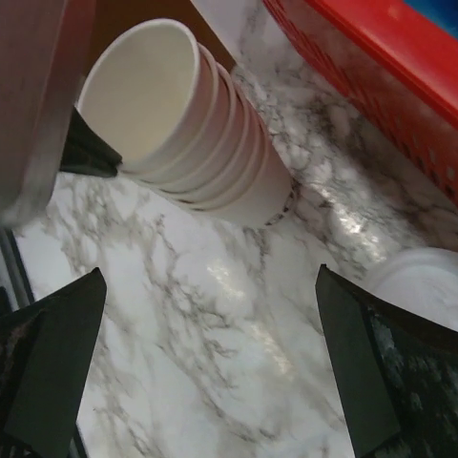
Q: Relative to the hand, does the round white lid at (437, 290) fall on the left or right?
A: Aligning the TCP with the round white lid at (437, 290) requires a shift to the right.
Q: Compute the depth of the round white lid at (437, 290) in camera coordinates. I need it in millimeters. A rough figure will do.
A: The distance between the camera and the round white lid at (437, 290) comes out to 258 mm.
